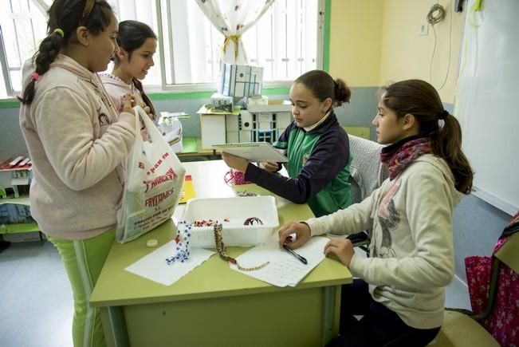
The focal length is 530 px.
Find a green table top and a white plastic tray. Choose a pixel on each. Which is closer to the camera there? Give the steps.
Green table top: at (207, 270), depth ≈ 160.8 cm
White plastic tray: at (233, 219), depth ≈ 196.6 cm
Compare the depths: 160.8 < 196.6
Answer: green table top
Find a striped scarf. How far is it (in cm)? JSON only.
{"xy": [403, 153], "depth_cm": 164.2}
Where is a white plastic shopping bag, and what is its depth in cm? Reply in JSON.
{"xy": [149, 183], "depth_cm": 175.0}
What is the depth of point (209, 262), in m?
1.648
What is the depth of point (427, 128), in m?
1.685
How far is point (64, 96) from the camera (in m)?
1.530
